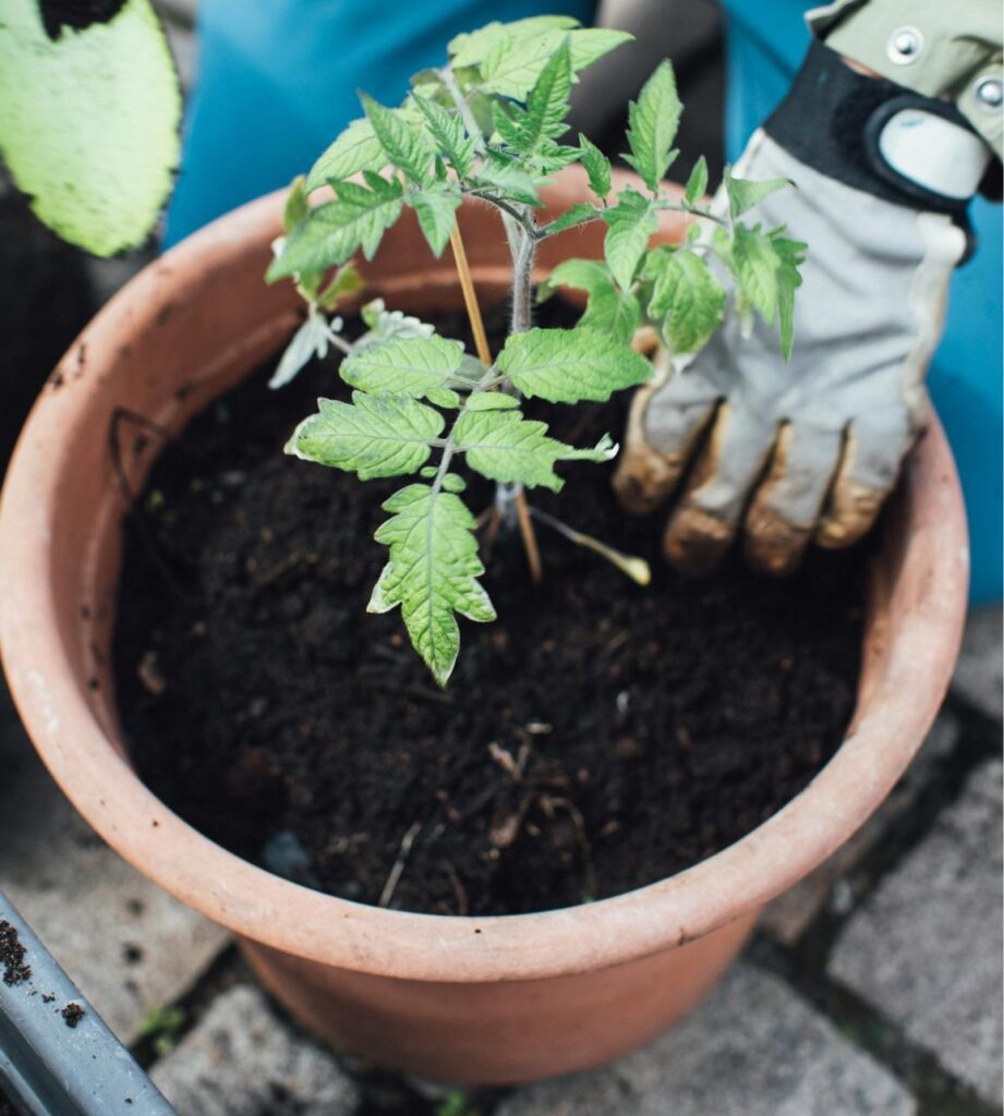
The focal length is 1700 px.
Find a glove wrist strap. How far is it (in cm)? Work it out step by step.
Location: (878, 136)
Edge pixels: (788, 94), (978, 183)
Span in pixels = sqrt((978 - 788)**2 + (183 - 94)**2) = 210 px
Physical span ~ 8.3 cm
Depth = focal length * physical span / span in pixels = 1700 * 8.3 / 210 = 67.2 cm
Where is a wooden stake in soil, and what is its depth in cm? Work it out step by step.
Location: (487, 362)
Edge pixels: (454, 228), (537, 583)
Span in pixels = sqrt((537 - 454)**2 + (583 - 228)**2) = 365 px
Physical span ~ 13.7 cm
Depth = focal length * physical span / span in pixels = 1700 * 13.7 / 365 = 63.8 cm
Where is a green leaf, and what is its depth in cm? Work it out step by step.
Location: (432, 571)
Edge pixels: (421, 484), (444, 686)
Span in pixels = sqrt((444 - 421)**2 + (686 - 484)**2) = 203 px
Physical span ~ 6.2 cm
Depth = focal length * physical span / span in pixels = 1700 * 6.2 / 203 = 51.9 cm
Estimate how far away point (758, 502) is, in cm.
71.4
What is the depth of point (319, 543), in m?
0.746
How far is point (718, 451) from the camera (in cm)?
70.6
